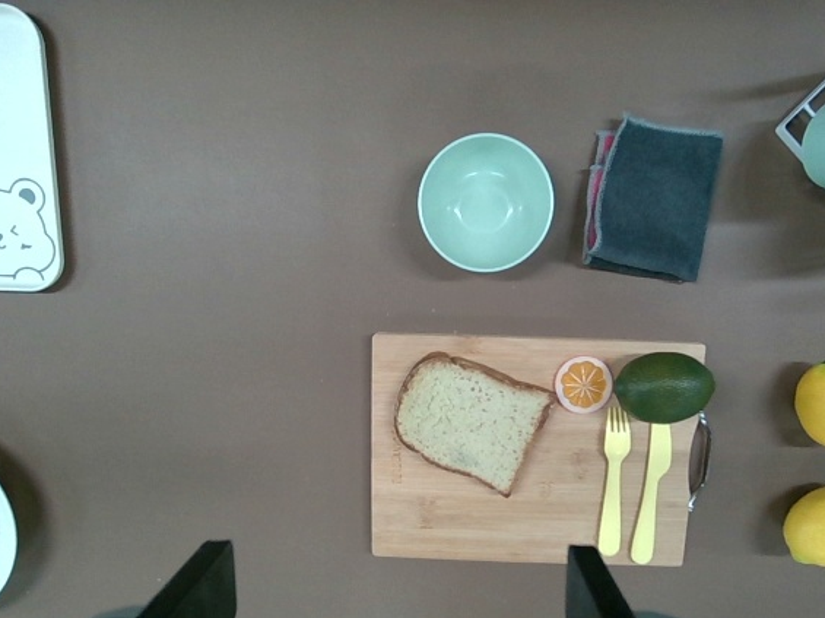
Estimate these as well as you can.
the bread slice at <473, 420> forward offset from fingertips along the gripper's pointing direction ... 0.400m
the cutting board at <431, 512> forward distance from tips along the gripper's pointing direction ... 0.412m
the bread slice at <473, 420> sideways correction ... 0.045m right
